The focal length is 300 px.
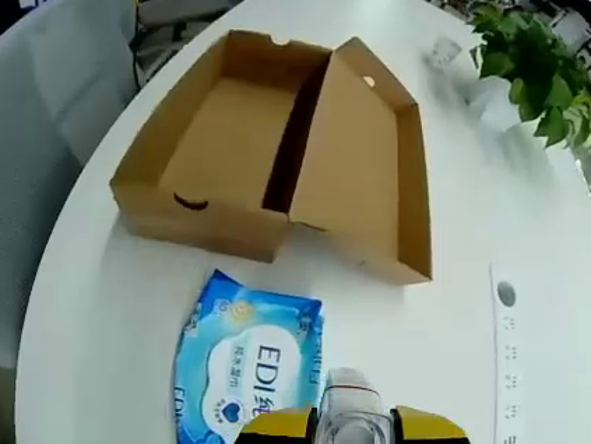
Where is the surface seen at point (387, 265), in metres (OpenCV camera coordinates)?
(0.081, 0.038, 0.248)

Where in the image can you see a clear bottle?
(352, 430)

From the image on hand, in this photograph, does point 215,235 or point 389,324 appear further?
point 389,324

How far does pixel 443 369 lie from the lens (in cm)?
26.6

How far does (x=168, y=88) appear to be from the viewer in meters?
0.400

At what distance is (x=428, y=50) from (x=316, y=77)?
0.546 meters

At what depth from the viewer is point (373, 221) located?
12.06 inches

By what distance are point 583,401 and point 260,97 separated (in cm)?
76.5

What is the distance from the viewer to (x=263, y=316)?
23.1 cm

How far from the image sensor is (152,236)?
278 mm

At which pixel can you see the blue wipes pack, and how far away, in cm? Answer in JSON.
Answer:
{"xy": [249, 365], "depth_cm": 20.9}

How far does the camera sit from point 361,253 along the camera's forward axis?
23.2 centimetres

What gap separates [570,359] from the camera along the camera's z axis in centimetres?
29.9

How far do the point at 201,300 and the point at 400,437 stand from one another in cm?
18.5

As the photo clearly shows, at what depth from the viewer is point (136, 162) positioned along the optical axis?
24.1 centimetres

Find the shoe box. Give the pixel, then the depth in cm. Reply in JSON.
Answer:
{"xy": [270, 155], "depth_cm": 35.8}

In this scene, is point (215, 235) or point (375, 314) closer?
point (215, 235)

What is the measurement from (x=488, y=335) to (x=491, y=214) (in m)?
0.209

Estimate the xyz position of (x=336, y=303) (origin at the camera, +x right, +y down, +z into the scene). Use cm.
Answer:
(4.0, 8.1, 28.5)

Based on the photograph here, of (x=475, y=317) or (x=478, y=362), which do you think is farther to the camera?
(x=475, y=317)
